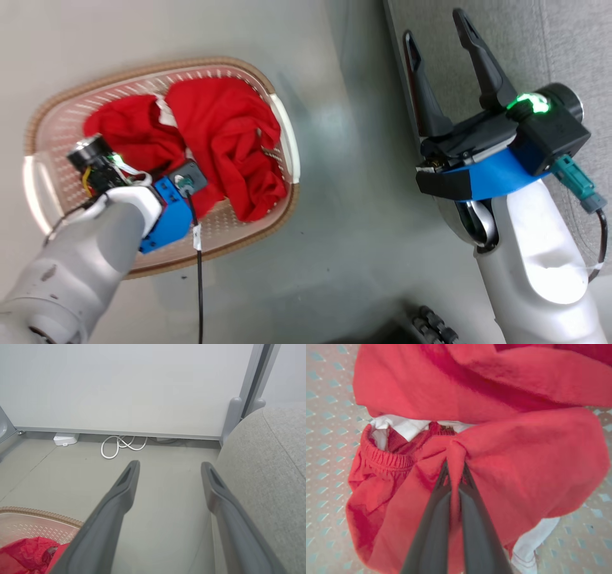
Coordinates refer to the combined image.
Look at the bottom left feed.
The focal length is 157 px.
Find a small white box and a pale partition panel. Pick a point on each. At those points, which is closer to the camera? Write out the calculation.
Small white box: at (64, 439), depth ~ 70.6 cm
Pale partition panel: at (112, 385), depth ~ 53.6 cm
Comparison: 53.6 < 70.6
Closer to the camera: pale partition panel
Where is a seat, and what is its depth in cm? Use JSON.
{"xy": [303, 471], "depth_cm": 14.5}
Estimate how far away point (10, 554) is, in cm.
30.8
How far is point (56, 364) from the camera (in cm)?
50.0
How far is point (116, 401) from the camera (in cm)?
57.2
